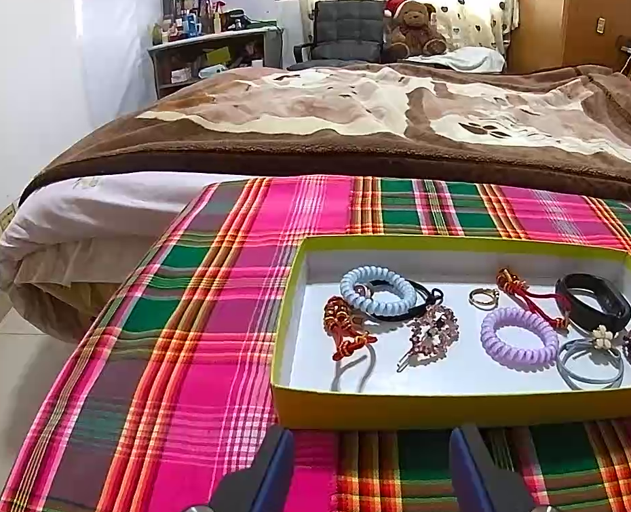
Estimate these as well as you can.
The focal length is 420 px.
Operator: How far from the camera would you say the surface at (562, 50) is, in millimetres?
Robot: 1602mm.
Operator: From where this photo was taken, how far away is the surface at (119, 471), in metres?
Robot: 0.187m.
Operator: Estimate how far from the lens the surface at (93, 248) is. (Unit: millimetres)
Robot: 635mm.
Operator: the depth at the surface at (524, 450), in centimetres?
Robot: 18.4cm.
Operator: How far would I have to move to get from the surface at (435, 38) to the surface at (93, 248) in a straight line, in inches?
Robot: 93.6in.
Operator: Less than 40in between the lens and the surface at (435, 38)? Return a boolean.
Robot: False
